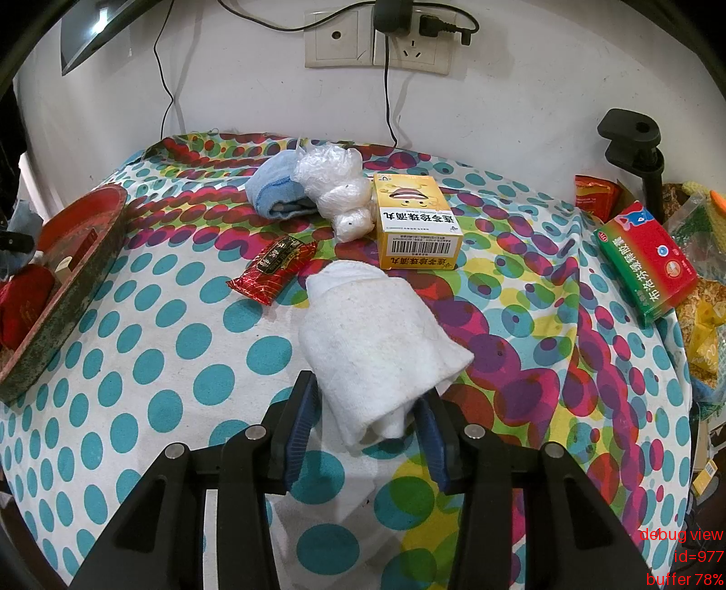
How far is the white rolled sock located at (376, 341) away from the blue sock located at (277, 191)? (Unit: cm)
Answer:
15.0
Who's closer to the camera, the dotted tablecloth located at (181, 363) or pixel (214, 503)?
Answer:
pixel (214, 503)
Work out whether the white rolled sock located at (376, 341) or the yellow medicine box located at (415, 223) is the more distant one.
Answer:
yellow medicine box
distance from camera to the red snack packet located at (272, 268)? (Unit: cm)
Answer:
15.5
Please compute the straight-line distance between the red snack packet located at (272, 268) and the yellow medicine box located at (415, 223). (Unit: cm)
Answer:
9.0
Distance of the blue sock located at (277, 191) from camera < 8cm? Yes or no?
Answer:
No
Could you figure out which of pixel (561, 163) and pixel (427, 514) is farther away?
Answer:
pixel (561, 163)
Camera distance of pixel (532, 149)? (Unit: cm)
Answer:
25.2
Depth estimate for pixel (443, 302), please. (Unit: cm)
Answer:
16.4
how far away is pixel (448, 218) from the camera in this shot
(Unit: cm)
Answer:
17.0
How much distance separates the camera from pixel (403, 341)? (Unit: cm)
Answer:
9.6
